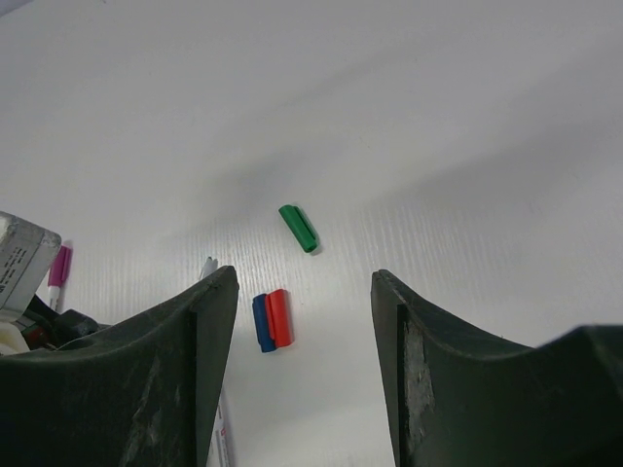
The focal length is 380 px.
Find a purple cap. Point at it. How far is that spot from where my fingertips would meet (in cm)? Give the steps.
Where the fingertips would meet: pixel (310, 274), depth ≈ 14.9 cm
Purple cap: pixel (59, 271), depth ≈ 35.9 cm
Forward = object depth - fingertip depth = 35.9 - 14.9 = 21.0 cm
Right of the fingertips ≈ -24.3 cm
Down from the fingertips ≈ 2.2 cm
Distance = sqrt(forward^2 + right^2 + down^2) = sqrt(21.0^2 + (-24.3)^2 + 2.2^2) = 32.2 cm
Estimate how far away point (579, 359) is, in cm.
3.5
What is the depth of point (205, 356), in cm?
10.9
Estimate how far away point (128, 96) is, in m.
0.408
